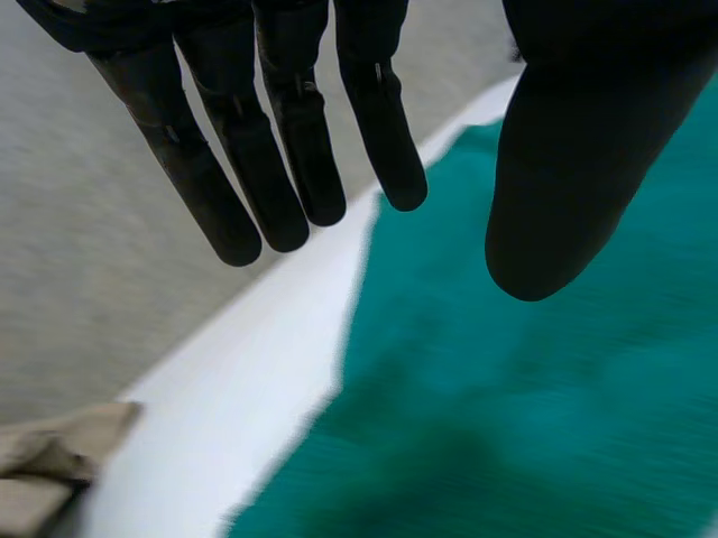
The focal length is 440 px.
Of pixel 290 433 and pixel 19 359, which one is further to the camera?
pixel 19 359

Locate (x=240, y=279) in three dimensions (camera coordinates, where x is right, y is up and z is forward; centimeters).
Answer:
(-18.7, -1.1, 69.0)

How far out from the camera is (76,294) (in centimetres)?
57.4

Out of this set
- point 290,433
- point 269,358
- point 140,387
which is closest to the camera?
point 290,433

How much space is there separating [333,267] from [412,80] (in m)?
0.533

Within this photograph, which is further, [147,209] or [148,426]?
[147,209]

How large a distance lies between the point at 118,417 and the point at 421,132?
0.713m

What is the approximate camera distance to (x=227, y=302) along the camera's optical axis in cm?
63.7

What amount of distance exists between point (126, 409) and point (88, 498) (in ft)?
0.453

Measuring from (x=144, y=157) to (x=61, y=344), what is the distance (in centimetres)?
27.3

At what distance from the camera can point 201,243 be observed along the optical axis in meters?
0.659

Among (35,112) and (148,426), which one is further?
(35,112)

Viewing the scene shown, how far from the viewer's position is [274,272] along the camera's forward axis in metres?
0.621

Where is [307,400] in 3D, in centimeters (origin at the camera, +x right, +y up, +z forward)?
(-3.7, -9.1, 31.3)

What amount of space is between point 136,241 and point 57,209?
0.324 feet

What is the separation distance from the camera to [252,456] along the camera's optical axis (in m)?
0.293

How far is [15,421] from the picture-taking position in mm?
546

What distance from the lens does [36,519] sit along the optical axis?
0.312 meters

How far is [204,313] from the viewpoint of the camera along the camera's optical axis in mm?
654

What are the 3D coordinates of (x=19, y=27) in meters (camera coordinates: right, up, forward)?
(-0.410, 0.296, 0.528)

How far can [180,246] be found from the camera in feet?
2.106

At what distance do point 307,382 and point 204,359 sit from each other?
206 mm

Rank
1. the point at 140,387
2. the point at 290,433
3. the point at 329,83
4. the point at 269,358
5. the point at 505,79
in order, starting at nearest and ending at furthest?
the point at 290,433, the point at 269,358, the point at 140,387, the point at 329,83, the point at 505,79
